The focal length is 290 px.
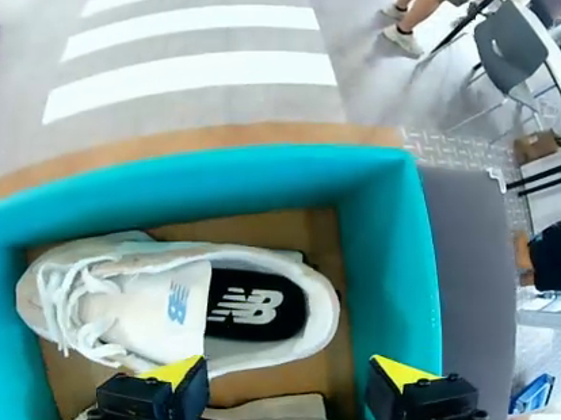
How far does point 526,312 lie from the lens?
103.1cm

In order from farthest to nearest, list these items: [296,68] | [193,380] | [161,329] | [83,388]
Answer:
[296,68]
[83,388]
[161,329]
[193,380]

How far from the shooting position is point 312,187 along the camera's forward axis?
8.64 inches

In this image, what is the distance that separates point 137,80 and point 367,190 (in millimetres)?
1340

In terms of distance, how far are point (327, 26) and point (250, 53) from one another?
1.767 feet

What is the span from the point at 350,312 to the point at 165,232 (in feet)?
0.662

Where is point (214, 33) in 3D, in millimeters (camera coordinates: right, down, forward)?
(-346, -952, 1280)

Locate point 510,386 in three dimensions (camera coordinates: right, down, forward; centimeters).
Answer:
(40.5, 28.7, 30.1)

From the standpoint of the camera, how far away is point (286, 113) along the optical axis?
122.0 centimetres

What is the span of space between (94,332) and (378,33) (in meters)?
1.965

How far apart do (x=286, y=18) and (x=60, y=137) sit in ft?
4.369

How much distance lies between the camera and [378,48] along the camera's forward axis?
1.452 metres

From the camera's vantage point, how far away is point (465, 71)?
160.0cm

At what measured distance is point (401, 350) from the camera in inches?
7.14

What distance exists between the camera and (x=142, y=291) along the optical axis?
0.159 metres

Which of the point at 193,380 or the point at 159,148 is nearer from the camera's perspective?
the point at 193,380

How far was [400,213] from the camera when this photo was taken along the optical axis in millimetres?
182

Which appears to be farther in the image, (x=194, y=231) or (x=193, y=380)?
(x=194, y=231)

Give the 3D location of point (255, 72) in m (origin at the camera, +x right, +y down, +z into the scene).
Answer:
(-0.120, -0.660, 1.248)

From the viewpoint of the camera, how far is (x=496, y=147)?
147.2 cm

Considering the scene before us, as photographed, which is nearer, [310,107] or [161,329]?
[161,329]

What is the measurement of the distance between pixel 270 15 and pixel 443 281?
64.53 inches

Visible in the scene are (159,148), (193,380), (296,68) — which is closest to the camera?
(193,380)
